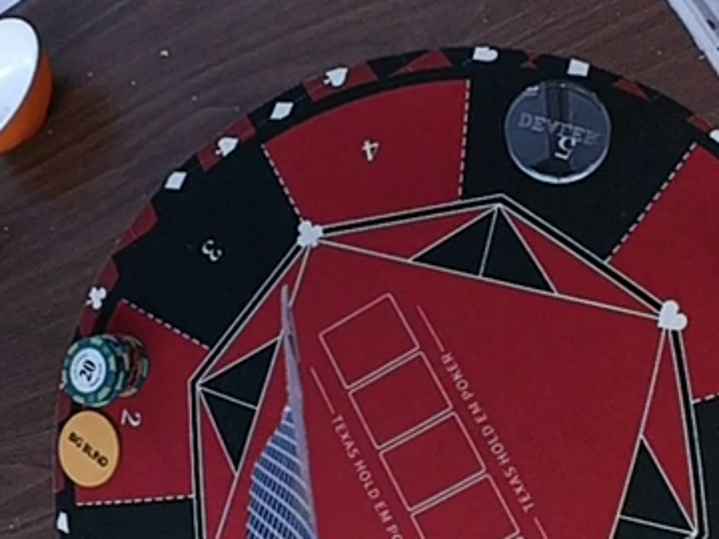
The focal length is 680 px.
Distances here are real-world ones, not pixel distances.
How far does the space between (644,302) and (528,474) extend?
0.348ft

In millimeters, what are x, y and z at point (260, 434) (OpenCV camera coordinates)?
(-55, 93, 372)

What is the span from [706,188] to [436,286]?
0.16 metres

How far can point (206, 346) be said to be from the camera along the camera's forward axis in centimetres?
39.6

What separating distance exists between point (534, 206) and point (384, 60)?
0.14m

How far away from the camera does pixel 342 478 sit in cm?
35.4

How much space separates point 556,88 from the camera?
0.37m

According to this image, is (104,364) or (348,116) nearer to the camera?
(104,364)

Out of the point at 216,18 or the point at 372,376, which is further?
the point at 216,18

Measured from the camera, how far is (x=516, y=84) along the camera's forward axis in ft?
1.26

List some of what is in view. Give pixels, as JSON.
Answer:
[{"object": "single card", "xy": [288, 476]}]

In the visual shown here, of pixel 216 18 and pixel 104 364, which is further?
pixel 216 18

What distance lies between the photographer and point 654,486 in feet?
1.01

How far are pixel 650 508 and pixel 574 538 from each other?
41 millimetres

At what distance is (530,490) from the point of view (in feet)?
1.07

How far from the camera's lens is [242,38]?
0.46 metres

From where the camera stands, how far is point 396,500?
34.3cm

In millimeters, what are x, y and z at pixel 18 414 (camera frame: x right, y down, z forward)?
(-235, 104, 425)
